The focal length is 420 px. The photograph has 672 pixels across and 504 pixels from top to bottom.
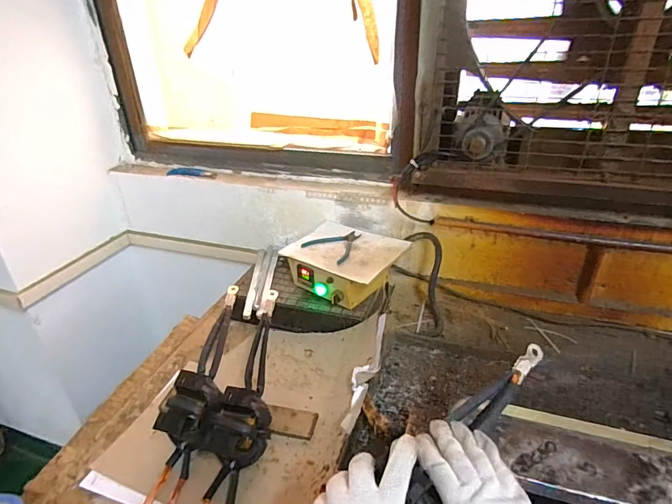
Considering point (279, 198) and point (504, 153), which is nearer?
point (504, 153)

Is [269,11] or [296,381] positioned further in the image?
[269,11]

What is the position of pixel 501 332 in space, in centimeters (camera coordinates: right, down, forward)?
(37.0, 18.2, 93.8)

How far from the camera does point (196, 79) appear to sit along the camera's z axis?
1131mm

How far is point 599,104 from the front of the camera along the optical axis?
2.732ft

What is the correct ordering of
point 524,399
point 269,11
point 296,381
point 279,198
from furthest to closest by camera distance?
1. point 279,198
2. point 269,11
3. point 296,381
4. point 524,399

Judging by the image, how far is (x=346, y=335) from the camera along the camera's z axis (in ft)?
2.944

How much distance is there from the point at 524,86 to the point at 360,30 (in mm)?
380

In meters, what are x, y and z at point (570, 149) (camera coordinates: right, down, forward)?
(0.483, -0.211, 0.871)

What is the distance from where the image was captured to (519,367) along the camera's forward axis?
52.5 cm

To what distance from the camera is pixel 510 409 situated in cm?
64.9

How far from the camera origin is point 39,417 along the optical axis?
1.518 metres

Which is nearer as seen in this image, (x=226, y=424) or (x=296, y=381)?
(x=226, y=424)

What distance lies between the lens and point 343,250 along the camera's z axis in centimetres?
97.8

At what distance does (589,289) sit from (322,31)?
0.845m

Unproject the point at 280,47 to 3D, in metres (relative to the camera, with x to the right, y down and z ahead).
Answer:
(-0.135, -0.490, 1.032)

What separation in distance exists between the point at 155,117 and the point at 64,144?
244mm

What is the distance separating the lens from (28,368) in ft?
4.556

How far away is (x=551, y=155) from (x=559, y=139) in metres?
0.035

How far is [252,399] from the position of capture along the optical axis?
69.6 cm

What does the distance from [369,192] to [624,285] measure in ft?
2.003

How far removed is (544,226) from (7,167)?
1.249 meters

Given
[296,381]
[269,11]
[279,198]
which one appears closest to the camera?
[296,381]
